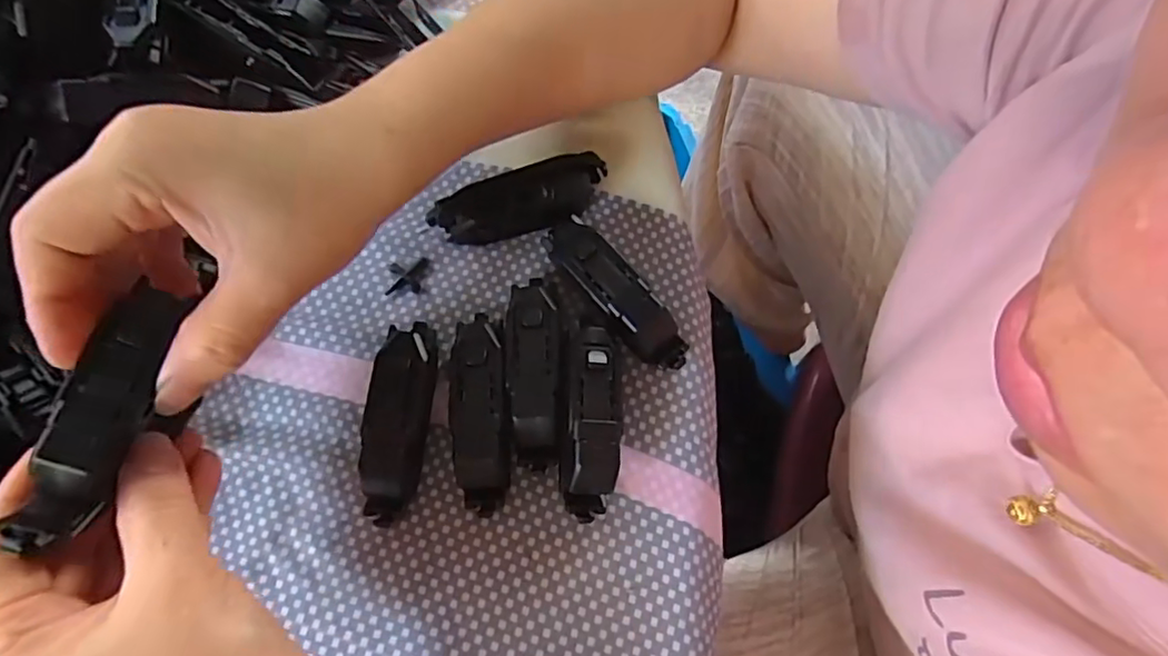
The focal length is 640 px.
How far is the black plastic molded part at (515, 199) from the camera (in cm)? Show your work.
Opposite edges: (428, 224), (606, 169)
Physical size: about 8.3 cm
Size in pixels = sqrt((606 - 428)^2 + (224 - 169)^2) = 186 px
Distance = focal length * physical size / size in pixels = 640 * 8.3 / 186 = 28.6 cm
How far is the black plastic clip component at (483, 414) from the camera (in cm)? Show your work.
Opposite edges: (475, 315), (491, 515)
Physical size: about 7.9 cm
Size in pixels = sqrt((491 - 475)^2 + (515 - 315)^2) = 201 px
Distance = focal length * physical size / size in pixels = 640 * 7.9 / 201 = 25.2 cm
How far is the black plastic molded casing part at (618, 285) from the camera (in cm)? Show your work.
Opposite edges: (557, 224), (682, 365)
Physical size: about 7.9 cm
Size in pixels = sqrt((682 - 557)^2 + (365 - 224)^2) = 188 px
Distance = focal length * physical size / size in pixels = 640 * 7.9 / 188 = 26.9 cm
